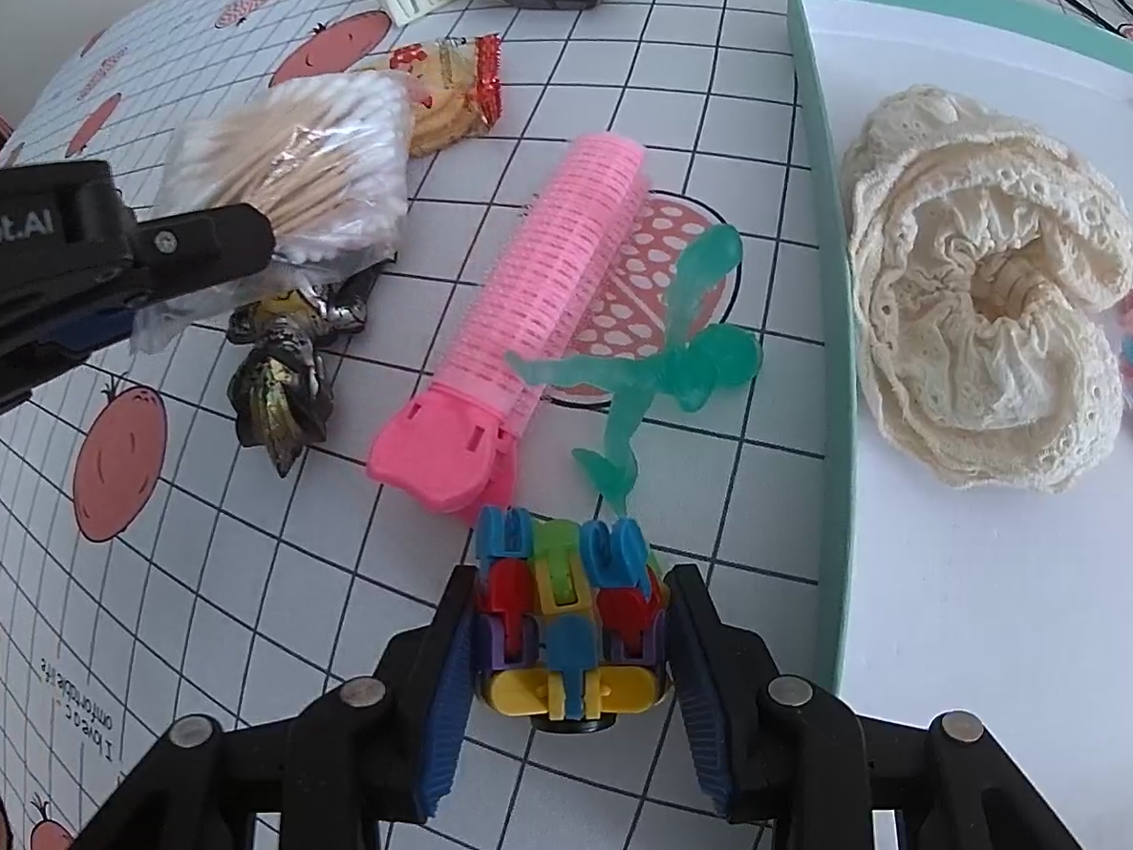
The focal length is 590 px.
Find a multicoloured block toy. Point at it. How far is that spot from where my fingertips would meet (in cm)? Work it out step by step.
Where the fingertips would meet: at (574, 589), depth ≈ 12.9 cm
Multicoloured block toy: at (570, 601), depth ≈ 9.8 cm
Ahead = object depth − fingertip depth = 9.8 − 12.9 = -3.1 cm
Right of the fingertips ≈ -0.1 cm
Down from the fingertips ≈ -0.7 cm
Total distance = √(ahead² + right² + down²) = √((-3.1)² + (-0.1)² + (-0.7)²) = 3.2 cm
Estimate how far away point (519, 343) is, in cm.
12.9
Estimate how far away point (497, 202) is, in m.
0.174
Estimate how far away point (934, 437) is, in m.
0.109
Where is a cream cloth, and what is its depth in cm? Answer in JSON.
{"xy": [985, 239], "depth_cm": 9.5}
